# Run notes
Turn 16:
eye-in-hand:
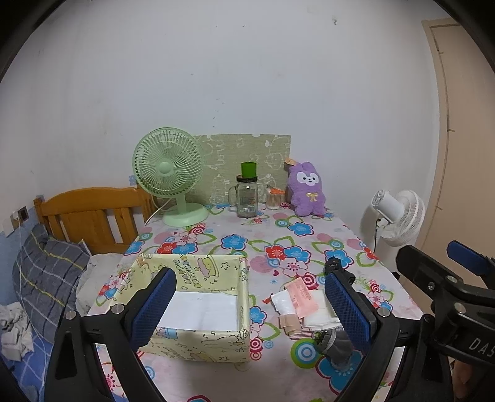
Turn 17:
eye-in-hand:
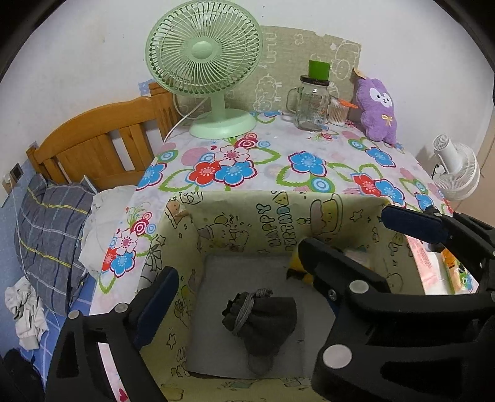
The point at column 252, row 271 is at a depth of 192 mm.
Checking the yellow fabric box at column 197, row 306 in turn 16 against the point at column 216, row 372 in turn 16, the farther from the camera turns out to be the yellow fabric box at column 197, row 306 in turn 16.
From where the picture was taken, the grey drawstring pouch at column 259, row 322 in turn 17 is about 129 mm away.
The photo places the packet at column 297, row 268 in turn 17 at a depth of 162 mm.
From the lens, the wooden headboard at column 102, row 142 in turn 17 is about 509 mm away.
